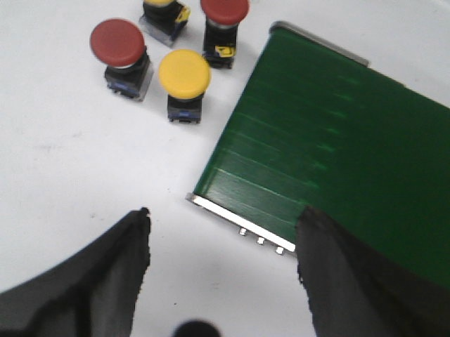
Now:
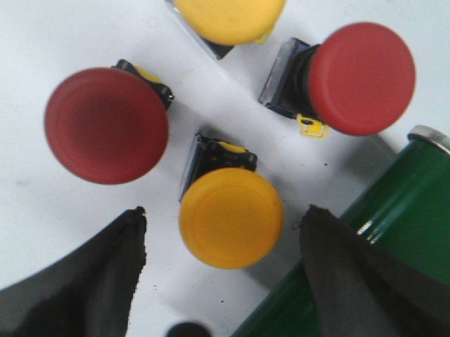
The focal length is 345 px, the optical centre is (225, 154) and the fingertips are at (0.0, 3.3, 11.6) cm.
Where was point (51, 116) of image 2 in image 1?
[93, 36]
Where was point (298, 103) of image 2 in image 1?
[212, 38]
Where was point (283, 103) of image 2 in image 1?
[207, 47]
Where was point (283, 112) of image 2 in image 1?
[212, 57]
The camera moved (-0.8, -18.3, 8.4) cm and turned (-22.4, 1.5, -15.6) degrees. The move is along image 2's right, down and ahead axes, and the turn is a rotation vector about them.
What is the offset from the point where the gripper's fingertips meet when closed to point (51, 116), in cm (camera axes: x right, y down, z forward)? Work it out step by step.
Match in image 1: (93, 36)
Lens distortion: small
With the camera's turn undone = (93, 36) rotated by (22.4, -1.5, 15.6) degrees = (113, -198)
Parallax in y = -198 − 116 = -314 px
Pixels from centre = -198 − 154 = -352 px
Depth = (focal length × move down − pixels from centre × move ahead) ÷ parallax = (345 × (-18.3) − (-352) × 8.4) ÷ (-314) = (-6313.5 − (-2956.8)) ÷ (-314) = -3356.7 ÷ (-314) = 10.7 cm
Right of the camera = (x − centre x) × depth ÷ focal length = (51 − 225) × 10.7 ÷ 345 = -5.4 cm
Down from the camera = (y − centre y) × depth ÷ focal length = (116 − 154) × 10.7 ÷ 345 = -1.2 cm
From the fingertips = (right, down, depth) − fingertips = (-5.4, -1.2, 10.7) − (0.0, 3.3, 11.6) = (-5.4, -4.5, -0.9) cm
Between the fingers? no
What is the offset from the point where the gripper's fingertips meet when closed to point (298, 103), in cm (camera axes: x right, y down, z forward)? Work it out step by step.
Match in image 1: (212, 38)
Lens distortion: small
With the camera's turn undone = (212, 38) rotated by (22.4, -1.5, 15.6) degrees = (260, -144)
Parallax in y = -144 − 103 = -247 px
Pixels from centre = -144 − 154 = -298 px
Depth = (focal length × move down − pixels from centre × move ahead) ÷ parallax = (345 × (-18.3) − (-298) × 8.4) ÷ (-247) = (-6313.5 − (-2503.2)) ÷ (-247) = -3810.3 ÷ (-247) = 15.4 cm
Right of the camera = (x − centre x) × depth ÷ focal length = (298 − 225) × 15.4 ÷ 345 = 3.3 cm
Down from the camera = (y − centre y) × depth ÷ focal length = (103 − 154) × 15.4 ÷ 345 = -2.3 cm
From the fingertips = (right, down, depth) − fingertips = (3.3, -2.3, 15.4) − (0.0, 3.3, 11.6) = (3.3, -5.6, 3.8) cm
Between the fingers? no
